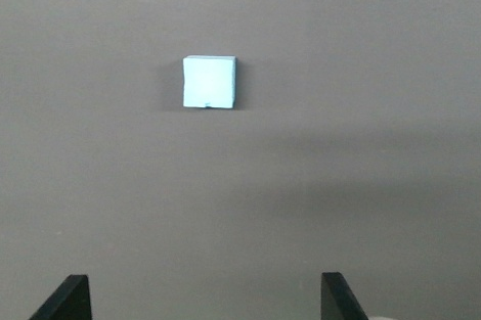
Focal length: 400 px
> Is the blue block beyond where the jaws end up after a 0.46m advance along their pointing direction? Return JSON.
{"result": false}
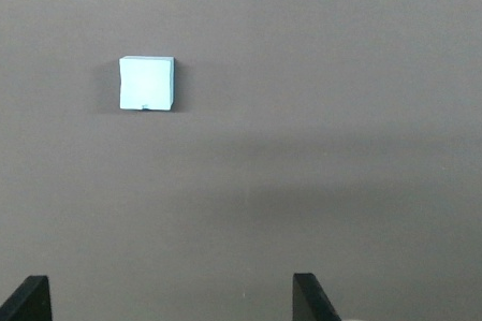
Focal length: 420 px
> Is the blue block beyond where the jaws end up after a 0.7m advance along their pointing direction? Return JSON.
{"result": false}
